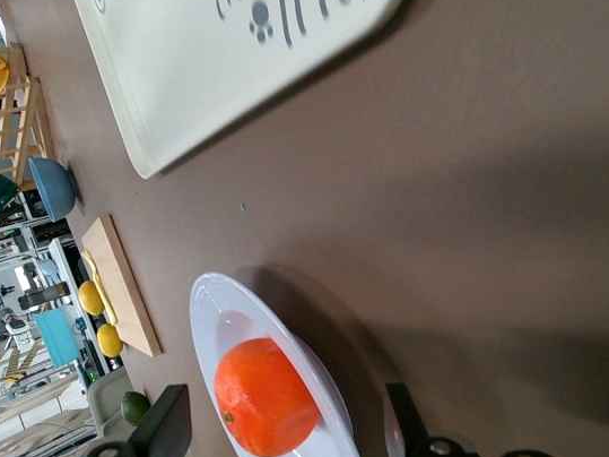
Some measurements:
gap fingertips the plate at (209,305): 0.177 metres
